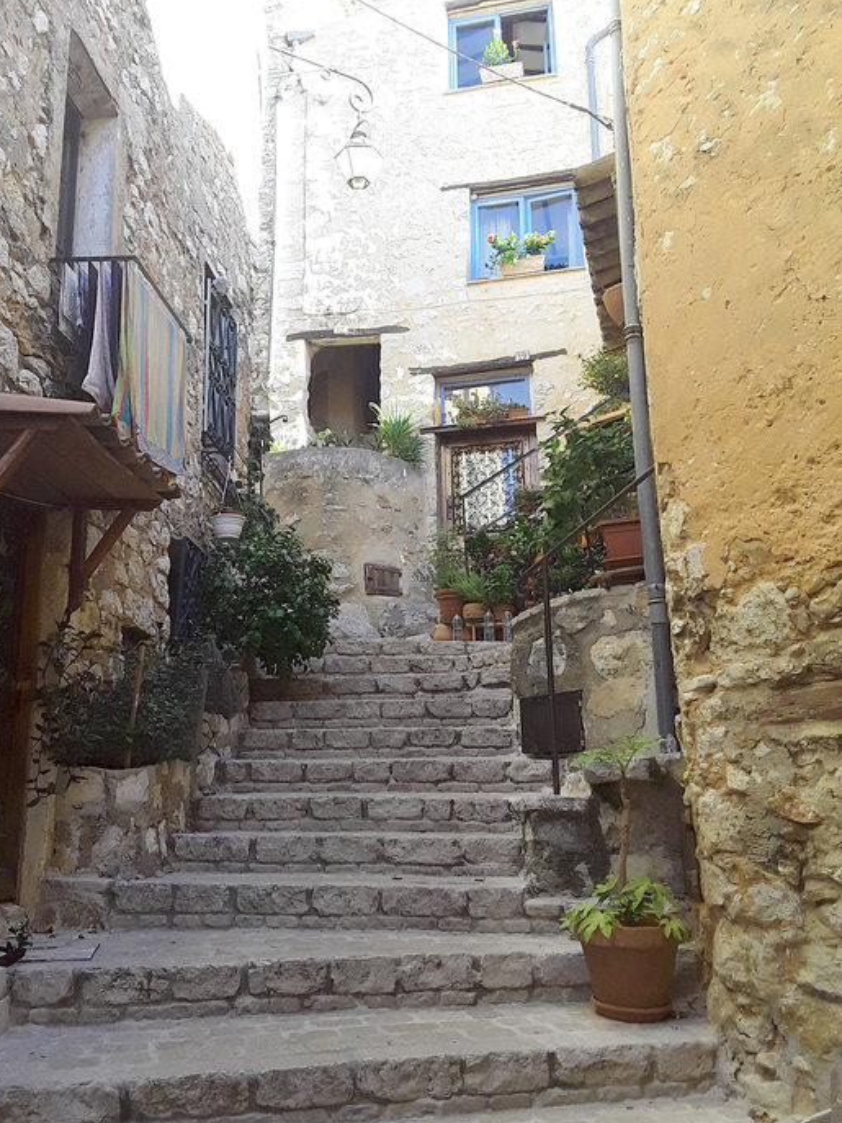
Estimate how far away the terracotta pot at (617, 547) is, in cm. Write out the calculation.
Edges: (620, 518), (620, 569)
True size ≈ 28.7 cm
Size in pixels = 569 - 518 = 51 px
Focal length ≈ 950 px
Depth = focal length * true size / size in pixels = 950 * 28.7 / 51 = 534.6 cm
